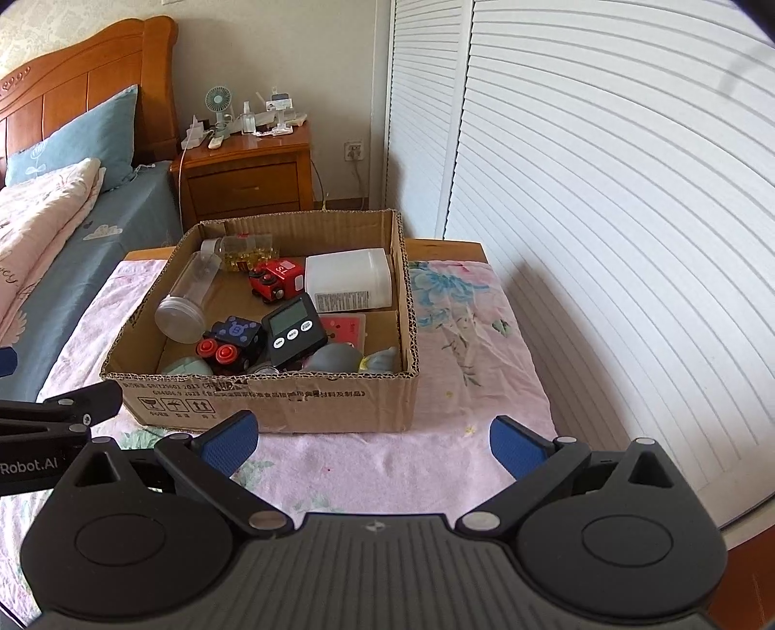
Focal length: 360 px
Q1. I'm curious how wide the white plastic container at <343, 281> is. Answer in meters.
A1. 0.082 metres

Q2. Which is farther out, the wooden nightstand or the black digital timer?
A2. The wooden nightstand

